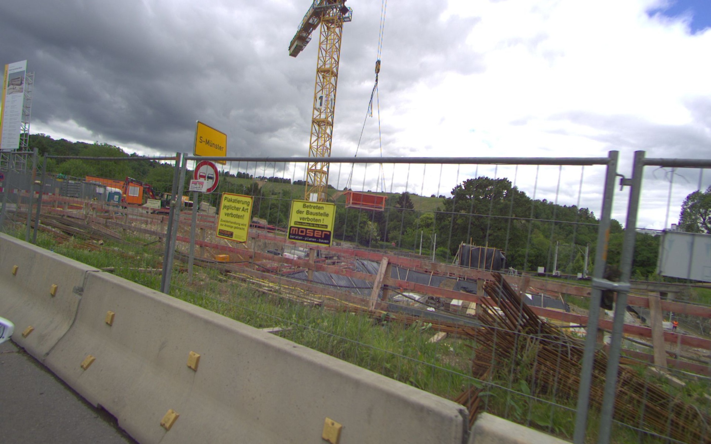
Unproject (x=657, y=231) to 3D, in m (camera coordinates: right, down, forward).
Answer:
(1.37, 0.00, 1.67)

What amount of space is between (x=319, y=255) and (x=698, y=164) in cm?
211

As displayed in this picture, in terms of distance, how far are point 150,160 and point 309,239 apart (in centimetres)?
222

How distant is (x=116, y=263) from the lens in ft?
22.5

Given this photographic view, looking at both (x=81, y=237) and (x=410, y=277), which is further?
(x=410, y=277)

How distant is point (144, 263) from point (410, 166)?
694cm

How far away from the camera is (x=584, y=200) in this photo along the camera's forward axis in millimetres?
1790

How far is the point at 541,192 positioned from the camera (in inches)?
77.5

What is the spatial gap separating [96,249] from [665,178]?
35.4ft

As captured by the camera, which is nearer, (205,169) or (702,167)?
(702,167)

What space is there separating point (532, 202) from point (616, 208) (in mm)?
82802

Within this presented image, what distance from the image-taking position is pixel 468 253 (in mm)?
51815

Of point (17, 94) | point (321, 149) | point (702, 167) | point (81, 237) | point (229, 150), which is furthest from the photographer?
point (321, 149)

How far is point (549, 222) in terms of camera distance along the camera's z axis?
1.96 metres

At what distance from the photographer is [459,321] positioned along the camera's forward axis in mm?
36443

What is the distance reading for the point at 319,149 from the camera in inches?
1517

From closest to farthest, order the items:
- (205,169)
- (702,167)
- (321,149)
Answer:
(702,167) < (205,169) < (321,149)

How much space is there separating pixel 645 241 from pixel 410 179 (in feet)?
3.99

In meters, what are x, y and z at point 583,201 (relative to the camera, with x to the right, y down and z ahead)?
(1.07, -0.14, 1.73)

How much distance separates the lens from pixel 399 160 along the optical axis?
7.63 feet

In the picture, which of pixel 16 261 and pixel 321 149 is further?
pixel 321 149

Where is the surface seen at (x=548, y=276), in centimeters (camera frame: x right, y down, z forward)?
(3451, 769, 6585)

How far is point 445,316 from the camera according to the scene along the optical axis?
3833 centimetres
